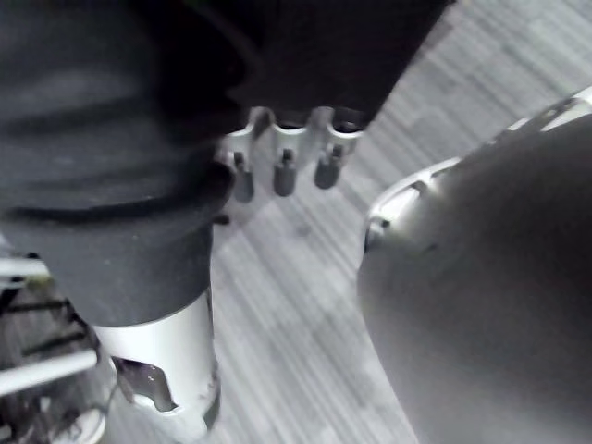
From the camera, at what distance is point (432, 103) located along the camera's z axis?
59.8 cm

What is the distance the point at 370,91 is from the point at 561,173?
0.06 m

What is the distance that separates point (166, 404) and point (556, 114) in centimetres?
20.3

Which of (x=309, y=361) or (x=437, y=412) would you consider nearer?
(x=437, y=412)

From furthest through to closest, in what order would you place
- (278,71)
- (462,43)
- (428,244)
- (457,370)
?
(462,43)
(428,244)
(457,370)
(278,71)

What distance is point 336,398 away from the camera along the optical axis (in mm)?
637

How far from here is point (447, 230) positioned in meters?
0.11

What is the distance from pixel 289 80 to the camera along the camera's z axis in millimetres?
68

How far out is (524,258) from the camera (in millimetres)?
83

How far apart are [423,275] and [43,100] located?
12.5cm

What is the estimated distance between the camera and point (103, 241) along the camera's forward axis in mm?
54

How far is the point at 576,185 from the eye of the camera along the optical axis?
0.248ft

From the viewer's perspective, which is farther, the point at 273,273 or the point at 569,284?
the point at 273,273

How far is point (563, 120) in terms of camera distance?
0.11 meters

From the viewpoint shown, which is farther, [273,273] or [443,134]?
[273,273]

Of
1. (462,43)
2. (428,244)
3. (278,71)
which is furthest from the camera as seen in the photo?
(462,43)

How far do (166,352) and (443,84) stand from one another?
0.72 metres

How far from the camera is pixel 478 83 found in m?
0.57

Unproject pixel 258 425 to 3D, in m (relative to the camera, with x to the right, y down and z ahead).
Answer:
(-0.076, 0.493, 0.708)

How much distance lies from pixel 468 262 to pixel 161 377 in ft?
0.34

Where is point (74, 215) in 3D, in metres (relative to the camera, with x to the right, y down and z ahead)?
(-0.038, -0.003, 0.050)

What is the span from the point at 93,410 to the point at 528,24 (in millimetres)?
1539

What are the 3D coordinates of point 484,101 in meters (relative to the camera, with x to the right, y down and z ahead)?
(0.397, -0.266, 0.561)
